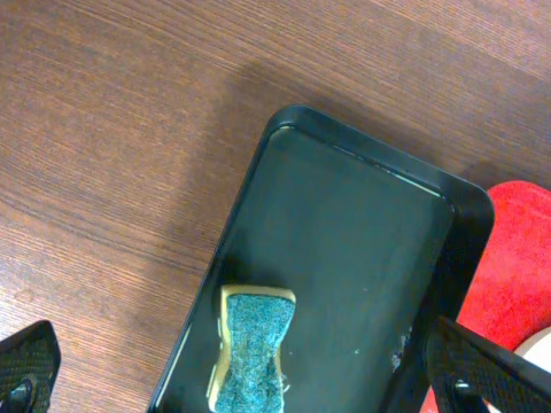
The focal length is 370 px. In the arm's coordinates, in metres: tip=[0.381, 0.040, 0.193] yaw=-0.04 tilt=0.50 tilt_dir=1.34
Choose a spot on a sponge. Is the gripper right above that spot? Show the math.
Sponge: at (255, 350)
Spot straight below the gripper: (216, 259)
Offset right in the picture ≈ 0.029 m
Offset up in the picture ≈ -0.063 m
Picture right, in the arm's axes = (cos(yaw), sin(yaw)) = (cos(-0.04), sin(-0.04)) = (0.999, -0.040)
Picture up, in the arm's axes = (-sin(yaw), cos(yaw)) = (0.040, 0.999)
Move = offset right × picture right + offset up × picture up = 0.029 × (0.999, -0.040) + (-0.063) × (0.040, 0.999) = (0.026, -0.064) m
Target = tip + move = (0.381, 0.040) + (0.026, -0.064) = (0.407, -0.024) m
Distance to move = √(0.026² + (-0.064)²) = 0.069 m
Lined up (within 0.02 m)? 0.069 ≥ 0.02, so no
